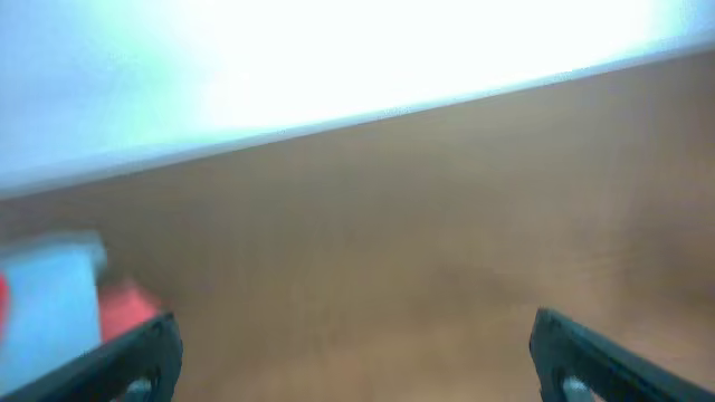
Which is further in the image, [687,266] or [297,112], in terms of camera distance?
[297,112]

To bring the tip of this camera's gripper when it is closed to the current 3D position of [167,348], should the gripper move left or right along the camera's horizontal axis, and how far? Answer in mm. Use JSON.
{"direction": "left", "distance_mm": 46}

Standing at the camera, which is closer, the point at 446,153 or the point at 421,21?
the point at 446,153

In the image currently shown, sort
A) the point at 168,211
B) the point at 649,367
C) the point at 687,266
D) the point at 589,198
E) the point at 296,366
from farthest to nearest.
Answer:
the point at 168,211
the point at 589,198
the point at 687,266
the point at 296,366
the point at 649,367

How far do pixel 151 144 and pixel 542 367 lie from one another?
64.3cm

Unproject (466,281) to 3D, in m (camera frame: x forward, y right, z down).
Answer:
(0.319, 0.095, 0.071)

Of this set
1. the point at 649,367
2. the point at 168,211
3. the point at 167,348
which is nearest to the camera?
the point at 649,367

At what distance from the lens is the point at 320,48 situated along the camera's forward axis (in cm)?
55.8

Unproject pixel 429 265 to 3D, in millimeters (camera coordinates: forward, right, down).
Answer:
(339, 66, 59)

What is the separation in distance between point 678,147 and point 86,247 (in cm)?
66.4

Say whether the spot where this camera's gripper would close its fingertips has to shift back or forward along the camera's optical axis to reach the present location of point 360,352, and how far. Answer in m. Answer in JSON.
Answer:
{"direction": "forward", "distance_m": 0.184}

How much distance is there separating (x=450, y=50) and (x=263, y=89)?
31.6 cm

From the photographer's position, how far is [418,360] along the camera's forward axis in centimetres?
26.9

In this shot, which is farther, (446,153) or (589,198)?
(446,153)

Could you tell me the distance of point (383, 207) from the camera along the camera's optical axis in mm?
414

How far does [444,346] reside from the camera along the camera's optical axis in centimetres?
27.4

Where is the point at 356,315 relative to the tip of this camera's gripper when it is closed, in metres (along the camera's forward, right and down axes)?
(0.210, 0.000, 0.062)

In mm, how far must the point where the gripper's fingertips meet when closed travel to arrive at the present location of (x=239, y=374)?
225

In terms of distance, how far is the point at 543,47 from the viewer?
63.4 centimetres

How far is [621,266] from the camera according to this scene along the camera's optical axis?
12.28 inches

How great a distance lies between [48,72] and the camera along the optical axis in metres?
0.50

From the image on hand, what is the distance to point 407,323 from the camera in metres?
0.29

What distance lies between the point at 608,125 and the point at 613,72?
20.9cm

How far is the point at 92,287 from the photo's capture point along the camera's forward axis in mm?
306

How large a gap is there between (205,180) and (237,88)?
0.533ft

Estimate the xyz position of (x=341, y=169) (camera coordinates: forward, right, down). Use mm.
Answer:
(486, -23, -44)

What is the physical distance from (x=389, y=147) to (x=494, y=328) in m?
0.30
